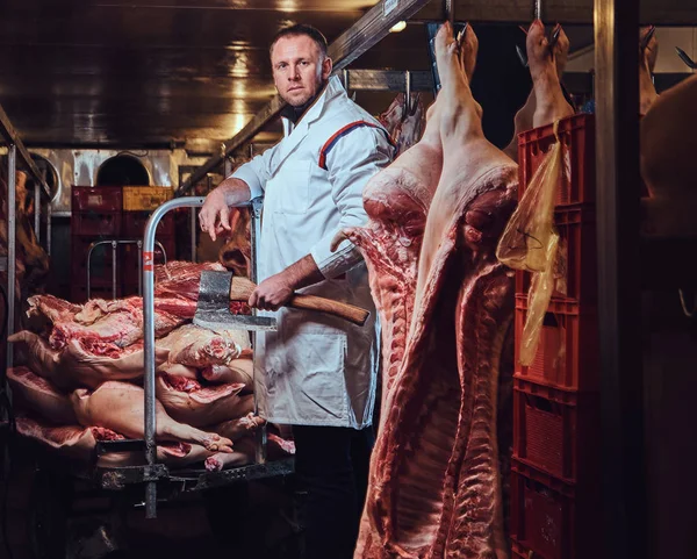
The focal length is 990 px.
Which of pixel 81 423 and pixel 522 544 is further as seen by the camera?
pixel 81 423

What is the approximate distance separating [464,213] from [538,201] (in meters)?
0.50

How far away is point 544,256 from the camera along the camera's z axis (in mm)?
2561

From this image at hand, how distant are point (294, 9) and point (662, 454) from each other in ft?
21.9

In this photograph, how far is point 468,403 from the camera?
3059 mm

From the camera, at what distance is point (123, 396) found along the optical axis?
17.0 feet

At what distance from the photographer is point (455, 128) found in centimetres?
322

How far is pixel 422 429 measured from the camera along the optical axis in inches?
128

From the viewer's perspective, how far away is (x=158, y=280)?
645 centimetres

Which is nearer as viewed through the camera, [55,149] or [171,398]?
[171,398]

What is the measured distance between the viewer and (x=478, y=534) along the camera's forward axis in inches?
119

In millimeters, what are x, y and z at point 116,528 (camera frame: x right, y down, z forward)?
(-1157, 1241, 4930)

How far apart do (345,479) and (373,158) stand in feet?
4.23

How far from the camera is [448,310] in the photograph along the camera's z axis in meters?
3.21

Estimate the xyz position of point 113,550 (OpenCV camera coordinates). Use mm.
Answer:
(-1173, 1349, 4922)

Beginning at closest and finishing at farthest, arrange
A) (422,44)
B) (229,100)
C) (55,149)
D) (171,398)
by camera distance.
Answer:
1. (171,398)
2. (422,44)
3. (229,100)
4. (55,149)

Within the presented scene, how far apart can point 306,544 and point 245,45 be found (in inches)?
261

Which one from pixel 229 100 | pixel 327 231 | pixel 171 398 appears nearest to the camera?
pixel 327 231

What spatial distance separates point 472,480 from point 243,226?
5.93 metres

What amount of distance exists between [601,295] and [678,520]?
60cm

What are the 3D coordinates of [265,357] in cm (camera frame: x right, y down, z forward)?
(-36, 34, 427)

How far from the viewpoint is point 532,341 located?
259cm

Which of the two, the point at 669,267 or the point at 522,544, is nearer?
the point at 669,267
